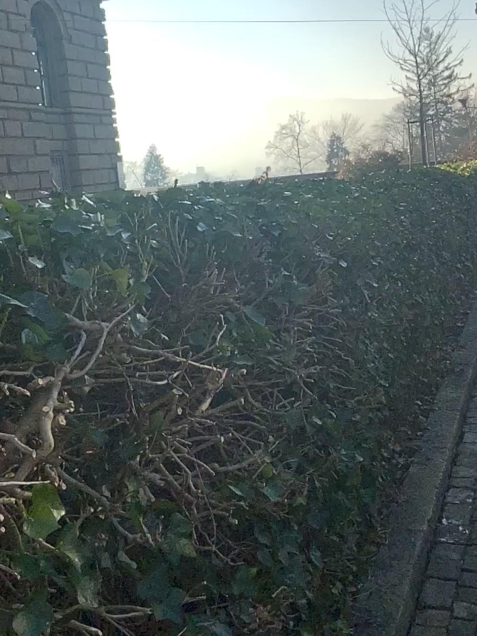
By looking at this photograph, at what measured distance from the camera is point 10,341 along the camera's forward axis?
135 cm

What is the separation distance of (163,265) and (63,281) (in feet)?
1.83

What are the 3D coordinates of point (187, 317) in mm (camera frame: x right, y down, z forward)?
(-126, -2, 2142)

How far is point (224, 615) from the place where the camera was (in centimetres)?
192

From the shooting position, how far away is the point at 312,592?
252 centimetres

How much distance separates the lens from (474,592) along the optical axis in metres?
3.11

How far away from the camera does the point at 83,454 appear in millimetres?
1583

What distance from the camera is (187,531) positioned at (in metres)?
1.82

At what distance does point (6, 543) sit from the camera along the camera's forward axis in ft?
4.49

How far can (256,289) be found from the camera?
249cm

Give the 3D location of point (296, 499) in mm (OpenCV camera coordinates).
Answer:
(154, 479, 2340)

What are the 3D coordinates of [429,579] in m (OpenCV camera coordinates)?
(0.69, 0.93, 3.20)

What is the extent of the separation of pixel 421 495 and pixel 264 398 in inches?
71.5

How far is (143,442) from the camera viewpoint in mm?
1670
